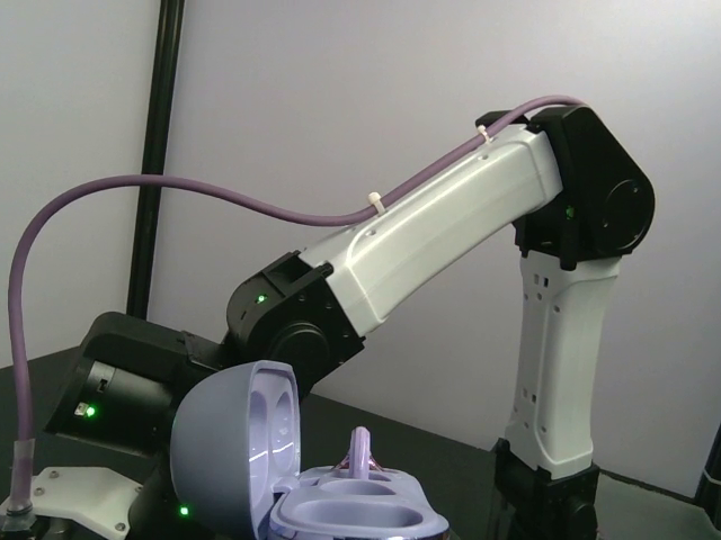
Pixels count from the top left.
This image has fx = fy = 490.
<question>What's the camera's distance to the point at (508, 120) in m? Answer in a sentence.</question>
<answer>From where the picture was taken, the point at (508, 120) is about 0.351 m away.</answer>
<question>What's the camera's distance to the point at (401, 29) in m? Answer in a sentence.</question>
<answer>From where the picture was taken, the point at (401, 29) is about 0.787 m away.</answer>
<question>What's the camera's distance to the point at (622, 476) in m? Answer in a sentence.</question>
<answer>From where the picture was taken, the point at (622, 476) is about 0.744 m away.</answer>
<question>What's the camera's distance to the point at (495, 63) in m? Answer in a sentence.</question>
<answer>From where the picture was taken, the point at (495, 63) is about 0.746 m away.</answer>
